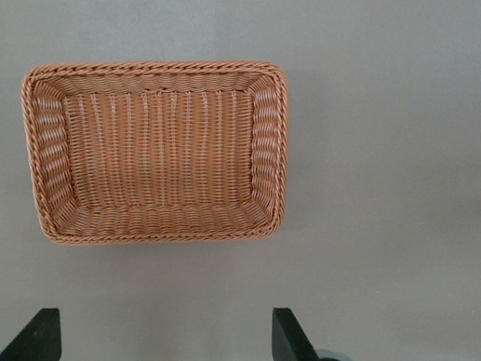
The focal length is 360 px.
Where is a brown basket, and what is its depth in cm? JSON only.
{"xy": [148, 150], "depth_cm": 53.4}
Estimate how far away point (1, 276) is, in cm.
57.1
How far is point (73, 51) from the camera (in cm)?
49.8
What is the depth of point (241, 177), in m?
0.55
